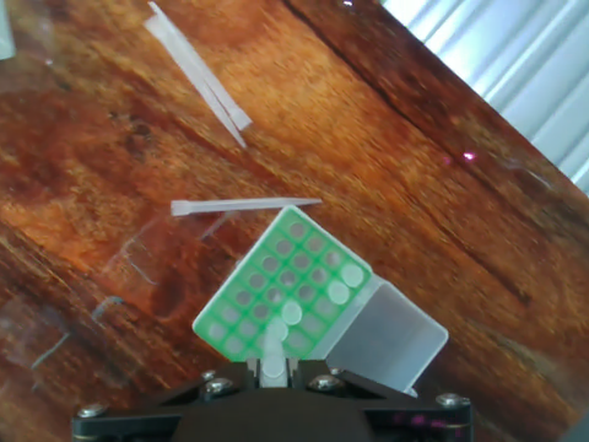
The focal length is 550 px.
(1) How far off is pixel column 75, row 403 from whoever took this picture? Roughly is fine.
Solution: 56 cm
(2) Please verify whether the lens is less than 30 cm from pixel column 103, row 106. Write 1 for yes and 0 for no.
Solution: 0
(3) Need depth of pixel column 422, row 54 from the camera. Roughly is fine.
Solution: 56 cm
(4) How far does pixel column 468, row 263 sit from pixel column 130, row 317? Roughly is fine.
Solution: 35 cm
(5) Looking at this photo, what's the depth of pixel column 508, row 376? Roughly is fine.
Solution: 58 cm
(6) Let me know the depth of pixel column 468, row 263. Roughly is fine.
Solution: 57 cm
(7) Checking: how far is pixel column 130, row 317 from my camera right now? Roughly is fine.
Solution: 56 cm
